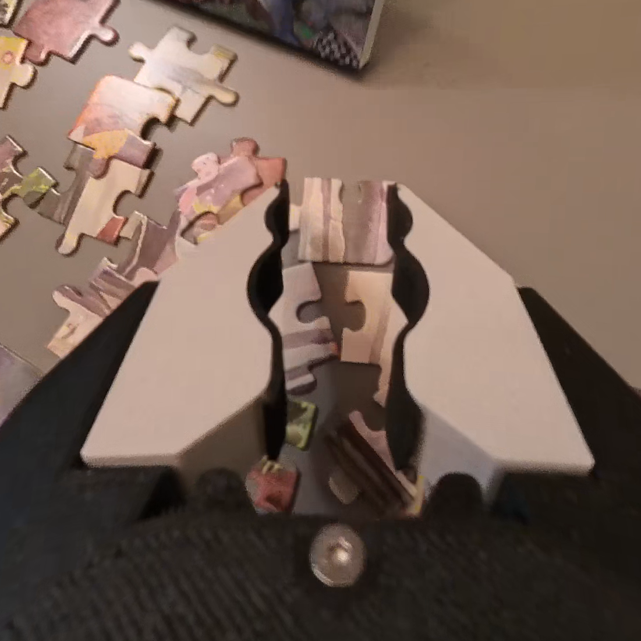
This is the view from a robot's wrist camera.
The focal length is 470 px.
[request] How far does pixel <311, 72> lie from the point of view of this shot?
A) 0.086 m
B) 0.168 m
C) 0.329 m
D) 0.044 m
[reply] B
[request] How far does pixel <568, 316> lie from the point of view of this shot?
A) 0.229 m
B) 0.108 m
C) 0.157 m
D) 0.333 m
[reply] C
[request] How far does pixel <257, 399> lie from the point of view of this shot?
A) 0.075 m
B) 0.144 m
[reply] A
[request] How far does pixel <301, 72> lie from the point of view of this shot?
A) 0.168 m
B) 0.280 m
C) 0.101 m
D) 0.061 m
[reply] A
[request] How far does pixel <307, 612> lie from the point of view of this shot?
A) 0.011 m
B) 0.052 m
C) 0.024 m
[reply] B
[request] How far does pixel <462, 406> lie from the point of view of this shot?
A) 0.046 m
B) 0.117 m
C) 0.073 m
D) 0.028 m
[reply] C
